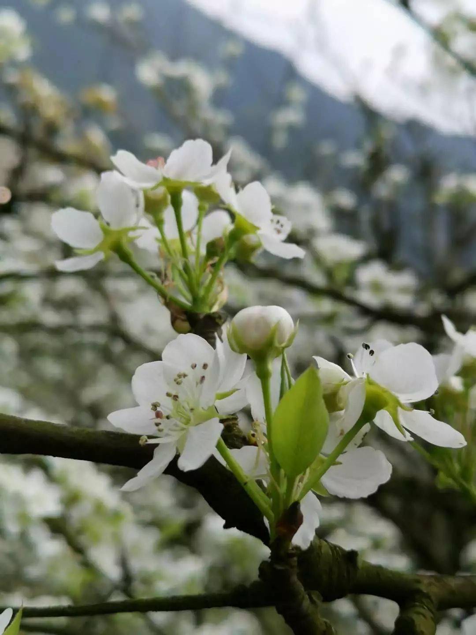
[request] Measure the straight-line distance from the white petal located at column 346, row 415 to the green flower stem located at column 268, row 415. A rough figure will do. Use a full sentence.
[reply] The white petal located at column 346, row 415 and the green flower stem located at column 268, row 415 are 2 cm apart.
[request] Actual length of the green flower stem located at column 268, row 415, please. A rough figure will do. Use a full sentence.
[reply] Tip to tip, the green flower stem located at column 268, row 415 measures about 3 cm.
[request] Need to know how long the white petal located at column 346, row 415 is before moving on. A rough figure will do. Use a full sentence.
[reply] The estimate for the length of the white petal located at column 346, row 415 is 2 cm.
